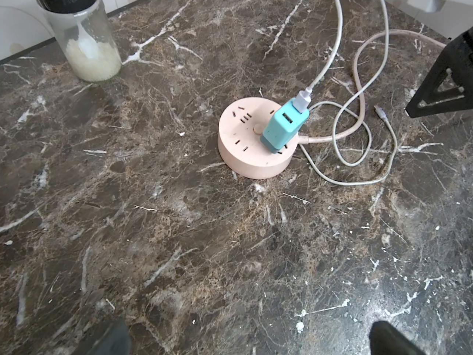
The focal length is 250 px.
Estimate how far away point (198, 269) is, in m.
0.258
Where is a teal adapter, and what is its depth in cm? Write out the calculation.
Position in the image: (285, 123)
Edges: (264, 144), (298, 110)
Size in the image = sqrt((298 - 264)^2 + (144 - 110)^2) = 48 px
Real size: about 5.1 cm
Depth = focal length * real size / size in the image = 250 * 5.1 / 48 = 26.6 cm
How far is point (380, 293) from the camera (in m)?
0.273
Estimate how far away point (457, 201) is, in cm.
33.9
